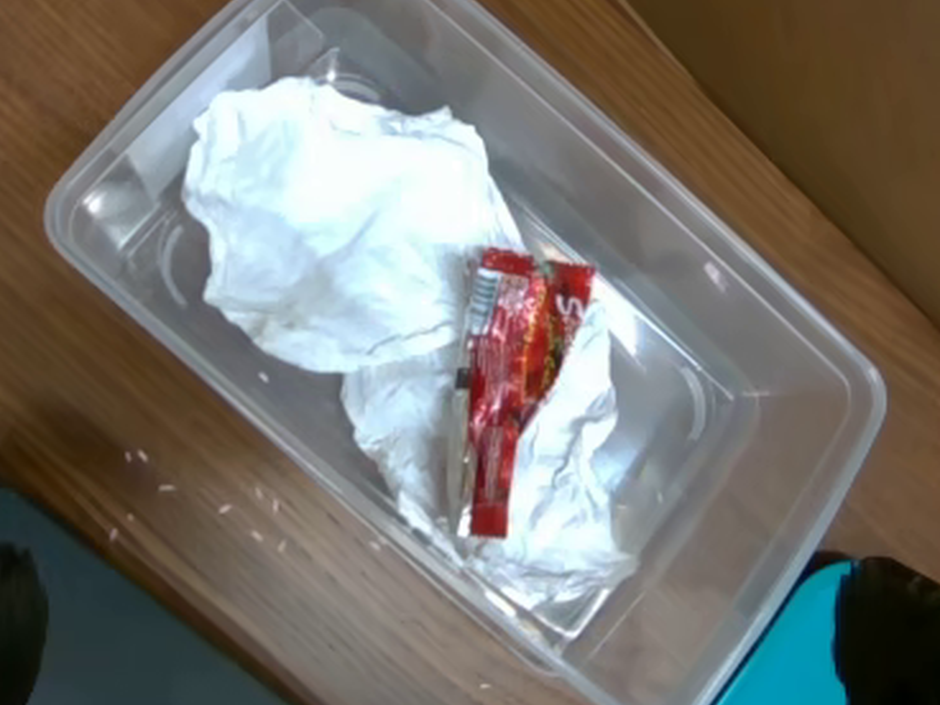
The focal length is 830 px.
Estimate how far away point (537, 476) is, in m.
0.401
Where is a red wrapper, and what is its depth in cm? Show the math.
Location: (530, 295)
Edges: (486, 534), (536, 260)
Apparent size = √((536 - 486)² + (534 - 260)²) = 279 px
Physical size ≈ 13.2 cm
Depth = focal length · physical size / apparent size = 830 · 13.2 / 279 = 39.3 cm
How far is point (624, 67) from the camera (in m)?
0.481
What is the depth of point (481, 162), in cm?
41.4
